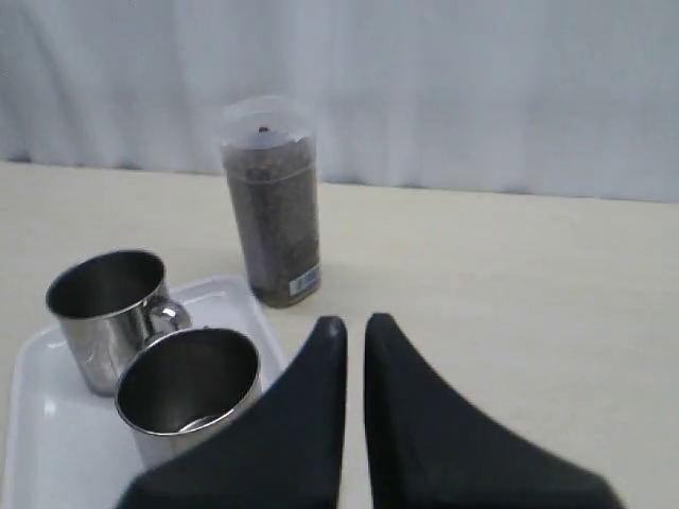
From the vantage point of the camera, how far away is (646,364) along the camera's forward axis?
0.402 meters

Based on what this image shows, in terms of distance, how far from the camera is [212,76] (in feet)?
2.098

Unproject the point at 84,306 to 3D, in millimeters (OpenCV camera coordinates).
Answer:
(-200, 57, 414)

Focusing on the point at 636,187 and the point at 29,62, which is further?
the point at 29,62

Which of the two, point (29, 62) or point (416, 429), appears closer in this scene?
point (416, 429)

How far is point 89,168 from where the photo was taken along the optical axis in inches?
30.80

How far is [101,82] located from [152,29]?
118mm

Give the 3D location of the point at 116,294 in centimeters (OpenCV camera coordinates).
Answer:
(-18.3, 4.9, 43.1)

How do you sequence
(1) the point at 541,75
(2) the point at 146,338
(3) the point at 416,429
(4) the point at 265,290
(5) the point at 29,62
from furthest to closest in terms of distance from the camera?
(5) the point at 29,62 > (1) the point at 541,75 > (4) the point at 265,290 > (2) the point at 146,338 > (3) the point at 416,429

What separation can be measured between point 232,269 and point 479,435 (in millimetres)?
489

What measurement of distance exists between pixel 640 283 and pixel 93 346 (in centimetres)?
46.7

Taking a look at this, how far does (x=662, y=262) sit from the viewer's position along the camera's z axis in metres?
0.512

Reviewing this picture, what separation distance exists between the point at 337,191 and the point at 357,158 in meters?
0.050

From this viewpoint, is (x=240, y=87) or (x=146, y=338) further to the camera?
(x=240, y=87)

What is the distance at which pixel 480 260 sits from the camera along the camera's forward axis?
0.531 meters

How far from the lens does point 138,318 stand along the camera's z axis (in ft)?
1.214

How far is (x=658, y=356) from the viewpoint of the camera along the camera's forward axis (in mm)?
408

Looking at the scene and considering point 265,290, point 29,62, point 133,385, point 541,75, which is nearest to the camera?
point 133,385

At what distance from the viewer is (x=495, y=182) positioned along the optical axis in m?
0.639

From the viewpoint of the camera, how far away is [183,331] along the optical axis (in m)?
0.339

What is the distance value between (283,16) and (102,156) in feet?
1.175

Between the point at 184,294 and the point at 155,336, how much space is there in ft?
0.386

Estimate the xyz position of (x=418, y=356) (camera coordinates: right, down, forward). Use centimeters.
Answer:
(1.4, 2.2, 9.5)
